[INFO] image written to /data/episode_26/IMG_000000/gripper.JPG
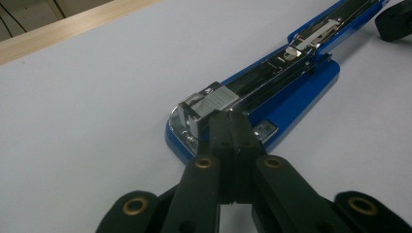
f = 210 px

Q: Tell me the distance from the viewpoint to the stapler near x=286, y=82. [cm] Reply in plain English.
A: The distance between the lens and the stapler near x=286, y=82 is 13.0 centimeters.
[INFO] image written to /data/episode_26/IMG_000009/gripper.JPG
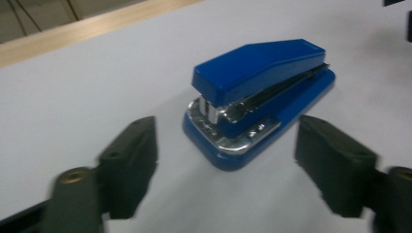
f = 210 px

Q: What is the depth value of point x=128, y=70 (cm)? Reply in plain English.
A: The range from the camera to point x=128, y=70 is 20.0 centimeters.
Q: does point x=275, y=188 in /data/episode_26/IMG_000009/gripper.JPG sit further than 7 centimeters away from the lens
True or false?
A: true
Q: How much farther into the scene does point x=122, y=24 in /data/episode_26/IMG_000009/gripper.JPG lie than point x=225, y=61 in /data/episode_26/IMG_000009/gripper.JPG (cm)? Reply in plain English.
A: How much farther point x=122, y=24 in /data/episode_26/IMG_000009/gripper.JPG is than point x=225, y=61 in /data/episode_26/IMG_000009/gripper.JPG from the camera: 18.7 centimeters.
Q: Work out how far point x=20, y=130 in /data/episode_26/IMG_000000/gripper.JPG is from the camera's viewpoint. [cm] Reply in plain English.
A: From the lens, point x=20, y=130 in /data/episode_26/IMG_000000/gripper.JPG is about 14.6 centimeters away.
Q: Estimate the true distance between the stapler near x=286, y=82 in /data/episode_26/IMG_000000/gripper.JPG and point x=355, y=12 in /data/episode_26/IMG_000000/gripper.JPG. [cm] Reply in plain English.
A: Straight-line distance, the stapler near x=286, y=82 in /data/episode_26/IMG_000000/gripper.JPG to point x=355, y=12 in /data/episode_26/IMG_000000/gripper.JPG: 8.9 centimeters.
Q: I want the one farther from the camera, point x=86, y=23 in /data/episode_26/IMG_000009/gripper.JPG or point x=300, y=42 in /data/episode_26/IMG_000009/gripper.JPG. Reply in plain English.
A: Between point x=86, y=23 in /data/episode_26/IMG_000009/gripper.JPG and point x=300, y=42 in /data/episode_26/IMG_000009/gripper.JPG, the greater distance from the camera belongs to point x=86, y=23 in /data/episode_26/IMG_000009/gripper.JPG.
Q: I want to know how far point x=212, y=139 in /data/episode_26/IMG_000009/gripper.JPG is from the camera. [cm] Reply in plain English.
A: The picture puts point x=212, y=139 in /data/episode_26/IMG_000009/gripper.JPG at a depth of 13.2 centimeters.
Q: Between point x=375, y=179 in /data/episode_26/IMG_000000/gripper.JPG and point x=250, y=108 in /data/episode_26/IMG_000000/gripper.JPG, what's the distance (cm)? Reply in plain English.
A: The 3D distance between point x=375, y=179 in /data/episode_26/IMG_000000/gripper.JPG and point x=250, y=108 in /data/episode_26/IMG_000000/gripper.JPG comes to 7.9 centimeters.
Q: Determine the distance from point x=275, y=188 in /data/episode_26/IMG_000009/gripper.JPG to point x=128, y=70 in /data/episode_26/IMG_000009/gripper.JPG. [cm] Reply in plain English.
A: The vector from point x=275, y=188 in /data/episode_26/IMG_000009/gripper.JPG to point x=128, y=70 in /data/episode_26/IMG_000009/gripper.JPG has a length of 16.3 centimeters.
